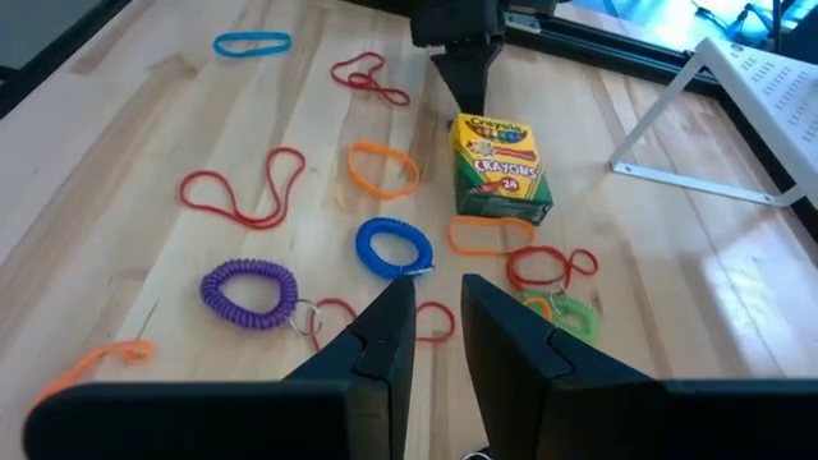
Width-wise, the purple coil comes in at 5.4 centimetres.
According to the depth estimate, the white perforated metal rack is 29.1 centimetres from the camera.
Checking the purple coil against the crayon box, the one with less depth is the purple coil.
